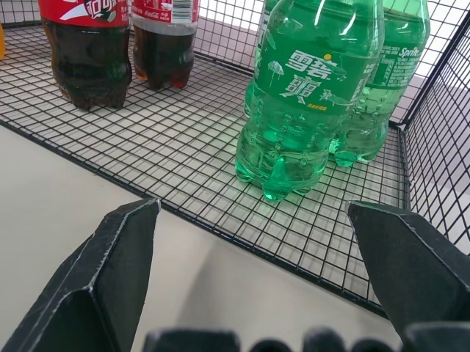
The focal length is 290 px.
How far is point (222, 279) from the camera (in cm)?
15.1
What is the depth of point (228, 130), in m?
0.280
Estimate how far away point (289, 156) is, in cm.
18.4
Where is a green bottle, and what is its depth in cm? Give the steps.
Location: (311, 89)
Edges: (251, 83), (351, 106)
Size in the image = √((351 - 251)² + (106 - 83)²) = 103 px
Physical size ≈ 5.8 cm
Distance from the camera = focal length · physical size / size in the image = 290 · 5.8 / 103 = 16.3 cm
